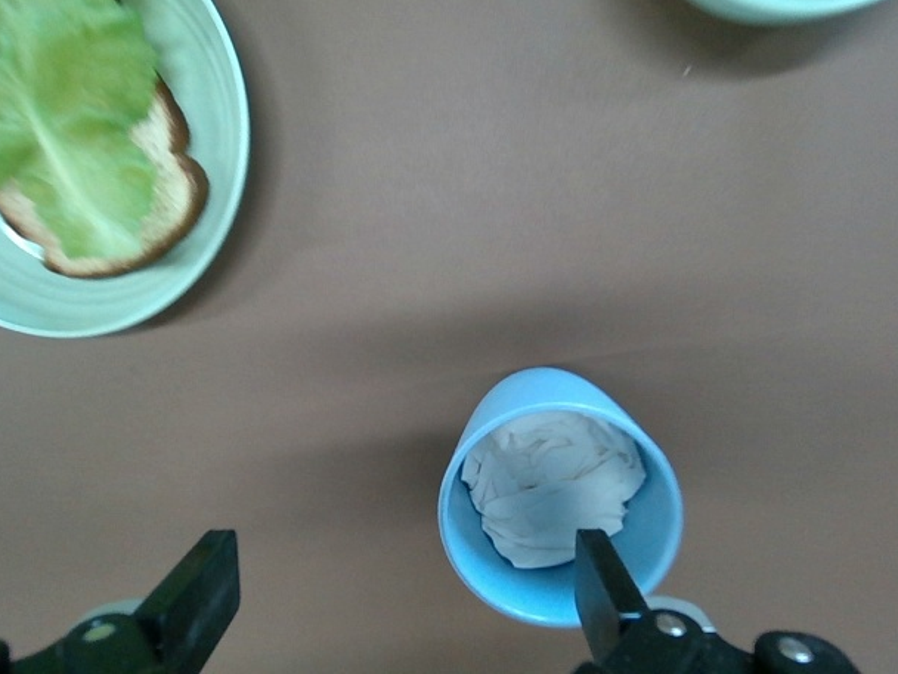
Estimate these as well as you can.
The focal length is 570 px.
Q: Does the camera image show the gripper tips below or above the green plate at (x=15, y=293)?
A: Below
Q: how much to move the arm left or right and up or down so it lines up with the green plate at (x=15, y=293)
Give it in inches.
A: 8.2 in to the left, then 2.7 in up
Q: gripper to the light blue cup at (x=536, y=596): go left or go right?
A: Right
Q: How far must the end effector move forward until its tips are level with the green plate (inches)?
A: Around 5.1 in
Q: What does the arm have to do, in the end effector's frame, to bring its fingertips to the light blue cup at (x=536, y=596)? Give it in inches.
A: 1.7 in to the right, then 1.5 in down, then 1.5 in forward
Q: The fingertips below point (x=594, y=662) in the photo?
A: No
